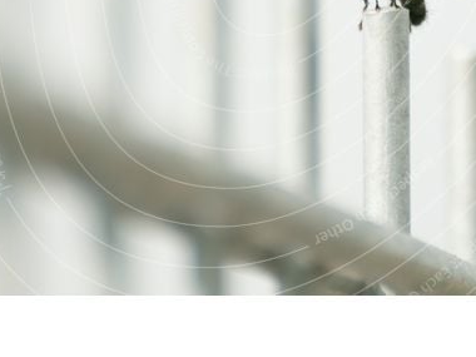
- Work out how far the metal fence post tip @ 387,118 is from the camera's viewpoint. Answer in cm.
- Around 15.7 centimetres.
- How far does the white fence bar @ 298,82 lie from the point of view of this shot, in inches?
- Looks like 7.0 inches.
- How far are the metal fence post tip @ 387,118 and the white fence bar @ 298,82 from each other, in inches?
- Close to 0.9 inches.
